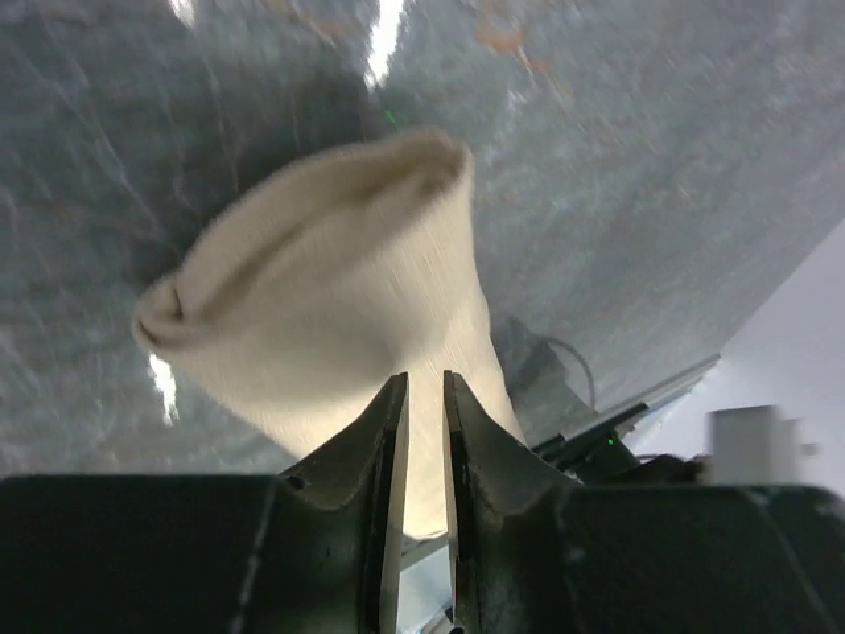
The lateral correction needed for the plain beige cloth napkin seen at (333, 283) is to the left.
